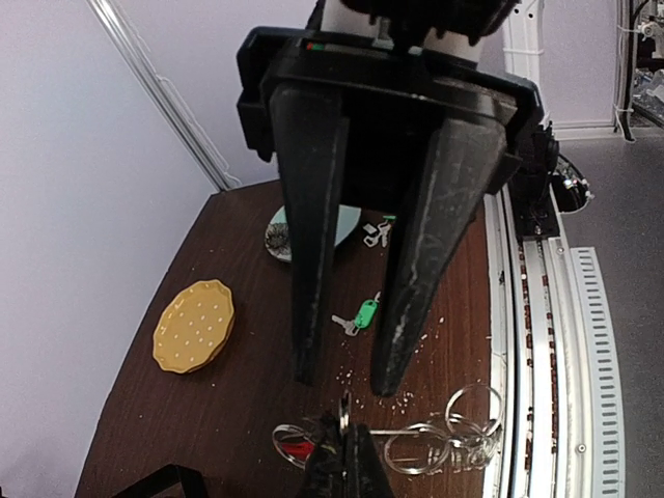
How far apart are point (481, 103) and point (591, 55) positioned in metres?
0.662

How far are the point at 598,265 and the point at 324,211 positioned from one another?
481 millimetres

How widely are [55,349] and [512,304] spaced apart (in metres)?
0.777

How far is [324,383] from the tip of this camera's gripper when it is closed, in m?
0.377

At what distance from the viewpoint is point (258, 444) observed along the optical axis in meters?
0.423

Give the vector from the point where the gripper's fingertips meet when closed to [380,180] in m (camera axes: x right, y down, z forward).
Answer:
(0.013, -0.082, 0.034)

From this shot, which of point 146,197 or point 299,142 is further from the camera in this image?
point 146,197

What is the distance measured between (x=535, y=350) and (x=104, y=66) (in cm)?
98.3

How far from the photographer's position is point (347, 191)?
0.134m

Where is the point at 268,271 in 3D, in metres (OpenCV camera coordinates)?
(-0.137, 0.022, 0.634)

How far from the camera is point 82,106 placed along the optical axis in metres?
0.552

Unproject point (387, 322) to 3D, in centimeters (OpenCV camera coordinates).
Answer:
(1.1, 1.6, 8.7)

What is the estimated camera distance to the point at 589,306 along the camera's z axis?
372 millimetres

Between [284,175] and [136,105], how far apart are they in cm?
85.1

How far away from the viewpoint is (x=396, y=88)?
0.281 feet

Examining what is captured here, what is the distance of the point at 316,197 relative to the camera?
8.4 cm

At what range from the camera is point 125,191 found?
0.672 metres

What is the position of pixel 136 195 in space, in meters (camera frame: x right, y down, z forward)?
(-0.475, -0.147, 0.702)

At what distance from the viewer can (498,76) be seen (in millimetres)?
93

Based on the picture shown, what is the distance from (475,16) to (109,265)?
0.778m

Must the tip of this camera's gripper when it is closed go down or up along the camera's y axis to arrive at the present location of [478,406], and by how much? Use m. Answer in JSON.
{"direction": "down", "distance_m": 0.118}

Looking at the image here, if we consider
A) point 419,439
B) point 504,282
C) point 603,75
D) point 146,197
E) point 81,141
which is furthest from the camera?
point 146,197

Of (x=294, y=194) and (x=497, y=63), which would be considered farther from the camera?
(x=497, y=63)

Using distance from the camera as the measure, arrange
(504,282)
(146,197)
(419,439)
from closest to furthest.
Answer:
(419,439), (504,282), (146,197)

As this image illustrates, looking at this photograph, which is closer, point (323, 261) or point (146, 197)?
point (323, 261)

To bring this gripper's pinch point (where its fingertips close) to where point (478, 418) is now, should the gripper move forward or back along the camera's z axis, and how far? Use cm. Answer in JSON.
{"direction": "forward", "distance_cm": 25.8}

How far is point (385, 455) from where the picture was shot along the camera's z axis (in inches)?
14.30
